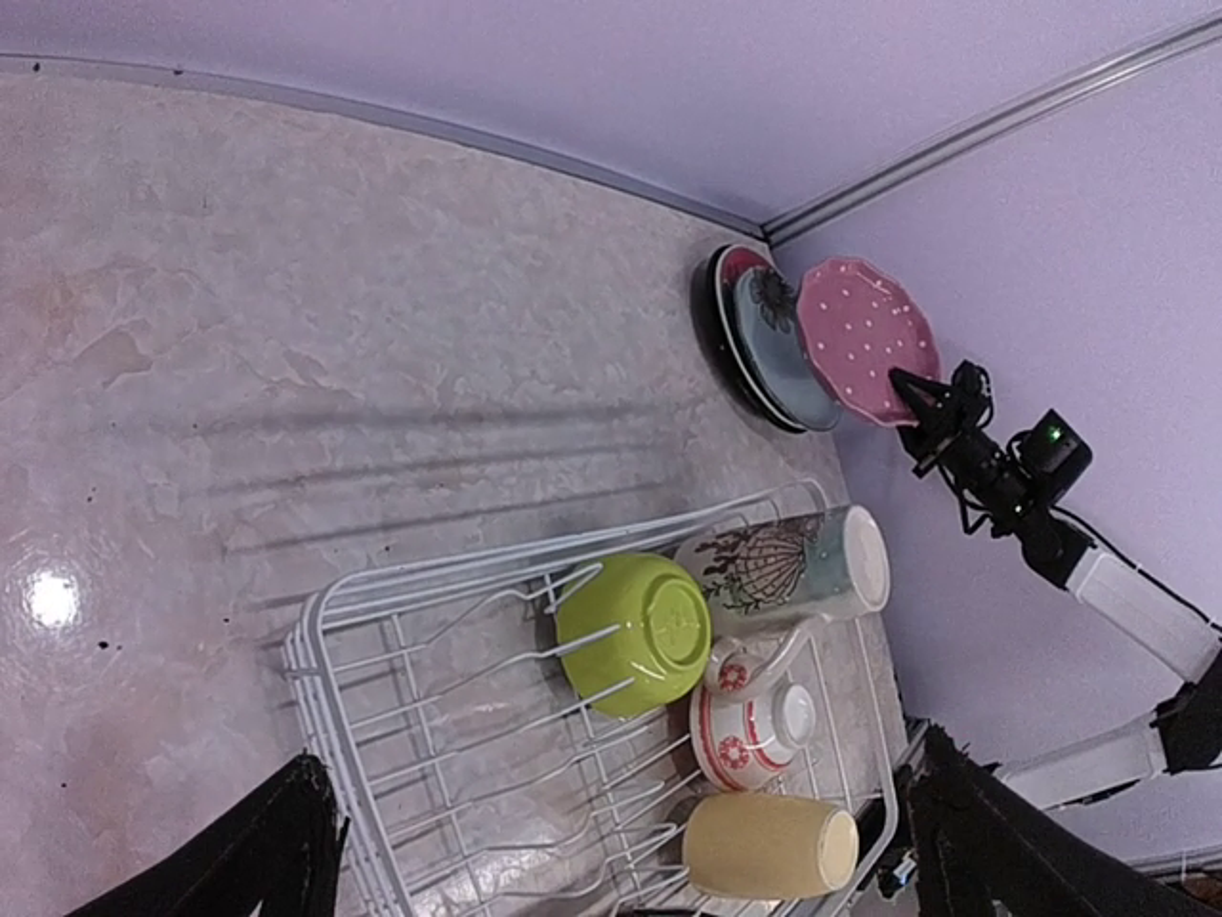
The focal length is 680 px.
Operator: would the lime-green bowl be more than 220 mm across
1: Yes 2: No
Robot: 2
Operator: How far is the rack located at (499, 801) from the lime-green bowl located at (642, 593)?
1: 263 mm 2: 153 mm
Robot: 2
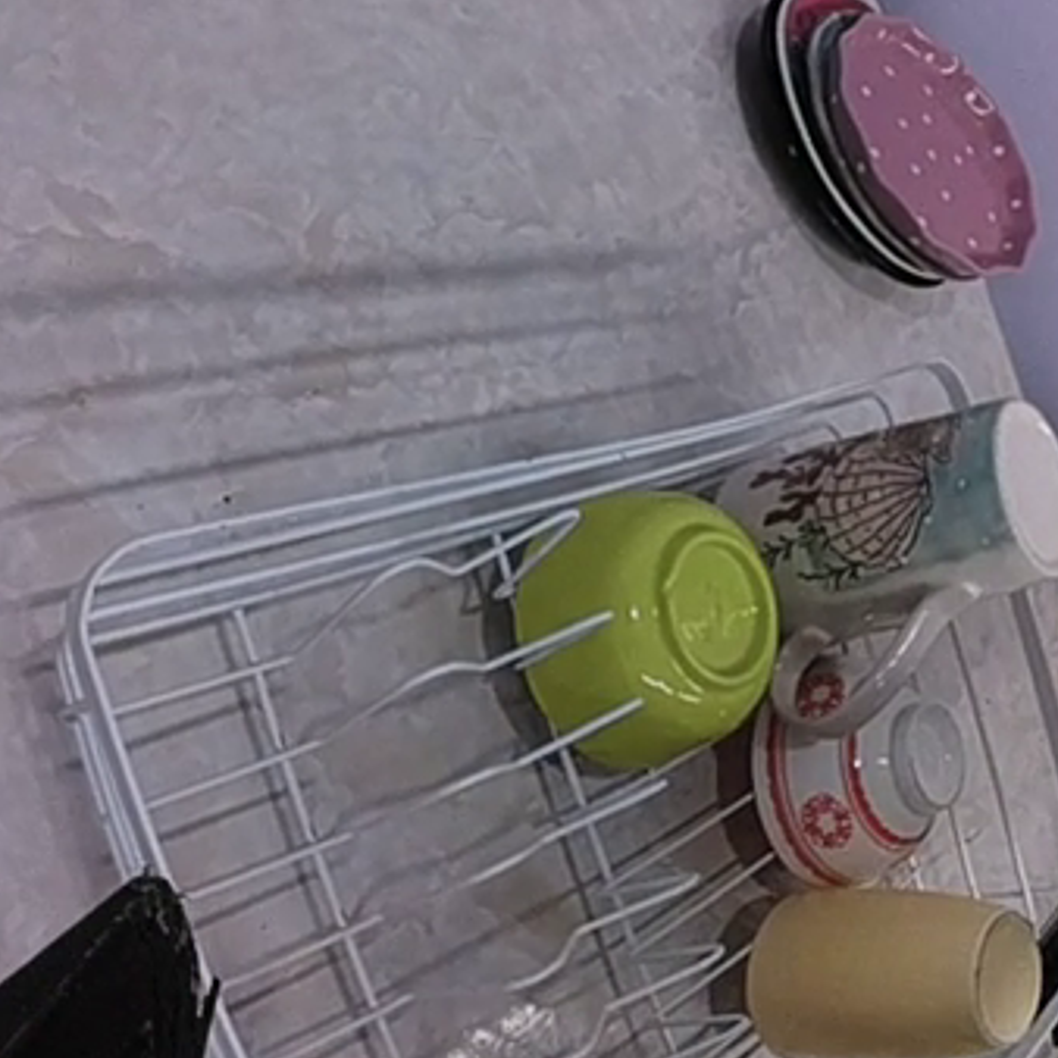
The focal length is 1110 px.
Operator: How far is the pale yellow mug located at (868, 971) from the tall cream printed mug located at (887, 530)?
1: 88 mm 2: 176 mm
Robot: 2
